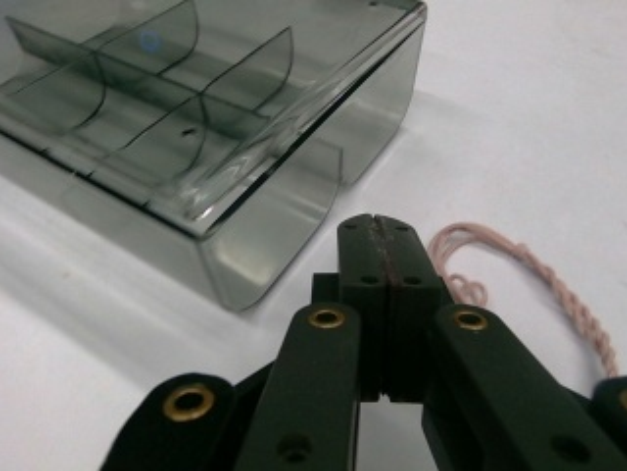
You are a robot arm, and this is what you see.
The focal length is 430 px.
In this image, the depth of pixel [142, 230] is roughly 11.1 cm.
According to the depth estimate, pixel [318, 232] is 14.7 cm from the camera.
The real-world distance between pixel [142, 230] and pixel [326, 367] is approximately 7.2 cm.
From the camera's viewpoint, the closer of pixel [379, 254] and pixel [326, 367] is pixel [326, 367].
